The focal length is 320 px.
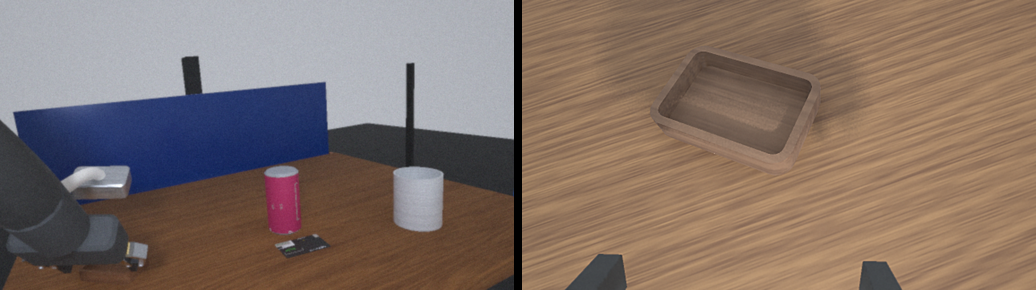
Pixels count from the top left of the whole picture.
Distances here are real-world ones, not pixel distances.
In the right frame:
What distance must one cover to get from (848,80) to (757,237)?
0.120m

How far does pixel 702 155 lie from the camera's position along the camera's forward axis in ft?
0.663

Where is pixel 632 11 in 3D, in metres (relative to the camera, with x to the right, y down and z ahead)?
(-0.127, -0.115, 0.274)

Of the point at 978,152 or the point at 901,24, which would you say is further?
the point at 901,24

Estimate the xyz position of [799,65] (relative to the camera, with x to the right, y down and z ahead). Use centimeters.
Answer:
(1.5, -5.7, 22.8)

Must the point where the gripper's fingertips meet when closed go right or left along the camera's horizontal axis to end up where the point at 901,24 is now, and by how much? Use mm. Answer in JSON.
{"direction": "right", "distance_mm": 103}

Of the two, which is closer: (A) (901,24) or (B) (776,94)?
(B) (776,94)

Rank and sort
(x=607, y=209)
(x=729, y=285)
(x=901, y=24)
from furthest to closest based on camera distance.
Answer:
(x=901, y=24), (x=607, y=209), (x=729, y=285)

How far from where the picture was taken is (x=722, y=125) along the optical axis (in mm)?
208

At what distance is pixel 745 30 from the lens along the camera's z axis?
25.0 cm

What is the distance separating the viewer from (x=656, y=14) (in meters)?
0.269

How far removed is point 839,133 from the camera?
0.655 ft

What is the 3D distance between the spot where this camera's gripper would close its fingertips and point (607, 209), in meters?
0.128

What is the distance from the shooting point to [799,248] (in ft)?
0.558

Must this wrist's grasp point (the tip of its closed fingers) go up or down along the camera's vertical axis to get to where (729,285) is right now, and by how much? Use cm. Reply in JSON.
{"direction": "down", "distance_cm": 3.1}

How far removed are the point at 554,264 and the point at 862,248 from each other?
0.172 m

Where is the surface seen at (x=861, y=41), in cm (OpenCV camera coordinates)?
(6.0, -7.5, 23.3)

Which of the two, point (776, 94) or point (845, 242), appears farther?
point (776, 94)

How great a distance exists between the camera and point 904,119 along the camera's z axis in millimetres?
200

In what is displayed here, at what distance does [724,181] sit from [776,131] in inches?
1.77

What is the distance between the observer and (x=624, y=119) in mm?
222

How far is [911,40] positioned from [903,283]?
164 millimetres

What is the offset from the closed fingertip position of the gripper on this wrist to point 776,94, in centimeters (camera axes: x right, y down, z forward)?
(1.0, -7.6, 11.1)

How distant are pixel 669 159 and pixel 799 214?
0.296ft

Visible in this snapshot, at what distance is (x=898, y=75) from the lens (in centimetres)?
21.6

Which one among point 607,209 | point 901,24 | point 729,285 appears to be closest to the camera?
point 729,285

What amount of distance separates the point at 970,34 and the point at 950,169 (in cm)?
10.9
